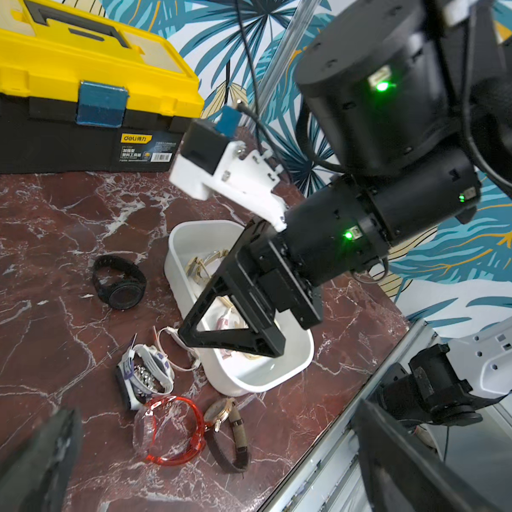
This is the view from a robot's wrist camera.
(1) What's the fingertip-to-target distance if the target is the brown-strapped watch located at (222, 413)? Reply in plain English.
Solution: Around 0.257 meters to the brown-strapped watch located at (222, 413).
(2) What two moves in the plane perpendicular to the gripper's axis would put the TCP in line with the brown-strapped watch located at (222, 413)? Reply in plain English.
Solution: The in-plane displacement from the gripper axis to the brown-strapped watch located at (222, 413) amounts to 0.006 meters to the right and 0.208 meters down.
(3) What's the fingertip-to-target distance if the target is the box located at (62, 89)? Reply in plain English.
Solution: Around 0.410 meters to the box located at (62, 89).
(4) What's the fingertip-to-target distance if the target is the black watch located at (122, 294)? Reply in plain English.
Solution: Around 0.293 meters to the black watch located at (122, 294).
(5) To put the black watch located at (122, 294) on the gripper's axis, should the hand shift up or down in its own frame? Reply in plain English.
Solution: For pointing at the black watch located at (122, 294), the required vertical shift in gripper coordinates is down.
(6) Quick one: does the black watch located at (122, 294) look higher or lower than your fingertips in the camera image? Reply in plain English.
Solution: In the camera image, the black watch located at (122, 294) appears higher than the fingertips.
